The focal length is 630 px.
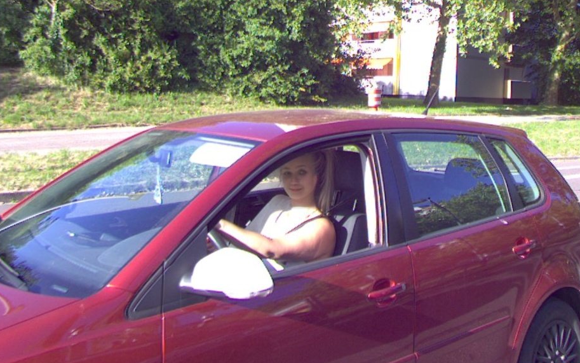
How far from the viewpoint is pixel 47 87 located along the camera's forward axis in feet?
61.0

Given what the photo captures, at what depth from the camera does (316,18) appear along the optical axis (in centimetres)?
2308

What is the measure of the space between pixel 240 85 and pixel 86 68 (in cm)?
511

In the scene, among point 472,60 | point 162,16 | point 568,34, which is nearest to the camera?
point 162,16

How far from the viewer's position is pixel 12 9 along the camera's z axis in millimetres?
19292

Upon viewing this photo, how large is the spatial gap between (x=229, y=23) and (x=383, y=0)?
18.0 ft

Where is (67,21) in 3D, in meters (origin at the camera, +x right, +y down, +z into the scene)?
(-7.23, -4.99, 20.41)

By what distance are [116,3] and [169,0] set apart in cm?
185

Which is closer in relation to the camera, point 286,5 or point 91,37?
point 91,37

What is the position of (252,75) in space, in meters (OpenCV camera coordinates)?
(-1.33, -3.58, 22.00)

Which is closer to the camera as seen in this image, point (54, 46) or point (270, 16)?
point (54, 46)

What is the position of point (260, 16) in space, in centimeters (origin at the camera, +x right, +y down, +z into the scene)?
(-106, -560, 2185)

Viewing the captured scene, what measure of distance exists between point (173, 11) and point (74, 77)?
4313 mm

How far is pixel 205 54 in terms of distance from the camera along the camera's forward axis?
71.7 feet

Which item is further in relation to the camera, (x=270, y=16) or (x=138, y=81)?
(x=270, y=16)

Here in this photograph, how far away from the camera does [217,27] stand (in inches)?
874

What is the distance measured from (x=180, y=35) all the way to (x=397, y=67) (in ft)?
91.8

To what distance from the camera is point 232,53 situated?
2184 cm

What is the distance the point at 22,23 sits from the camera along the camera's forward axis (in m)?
19.5

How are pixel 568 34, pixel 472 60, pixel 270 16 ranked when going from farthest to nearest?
pixel 472 60 → pixel 568 34 → pixel 270 16

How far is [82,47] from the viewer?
19.6 metres

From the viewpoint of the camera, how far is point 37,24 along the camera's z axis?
1939cm

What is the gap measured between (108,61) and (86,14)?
158cm
